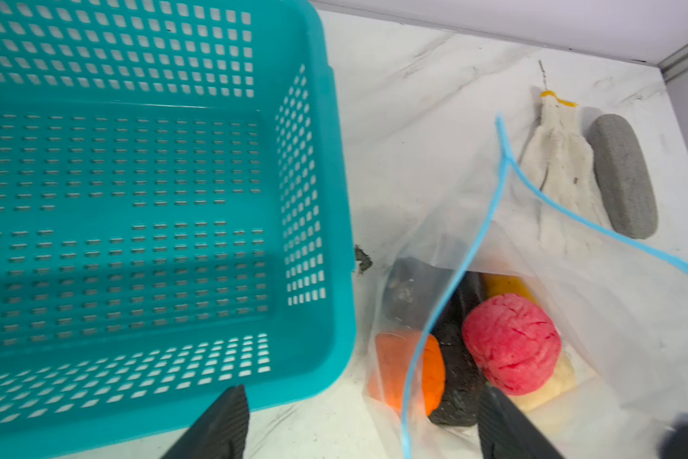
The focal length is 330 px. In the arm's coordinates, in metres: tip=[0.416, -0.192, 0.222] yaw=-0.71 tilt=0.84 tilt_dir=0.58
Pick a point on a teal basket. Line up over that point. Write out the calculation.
Teal basket: at (337, 217)
Where the gripper would land: (313, 377)
Gap right in the picture ≈ 0.011 m
Gap up in the picture ≈ 0.089 m
Picture right, in the arm's axes = (cos(yaw), sin(yaw)) = (cos(-0.71), sin(-0.71)) = (0.758, -0.652)
Picture up, in the arm's axes = (-sin(yaw), cos(yaw)) = (0.652, 0.758)
Move = gap right · picture right + gap up · picture up = 0.011 · (0.758, -0.652) + 0.089 · (0.652, 0.758) = (0.066, 0.060) m
Target = tip + move = (0.416, -0.192) + (0.066, 0.060) = (0.482, -0.132) m
Length of the move = √(0.066² + 0.060²) = 0.089 m
Lined up to begin with (within 0.02 m)? 0.089 ≥ 0.02, so no
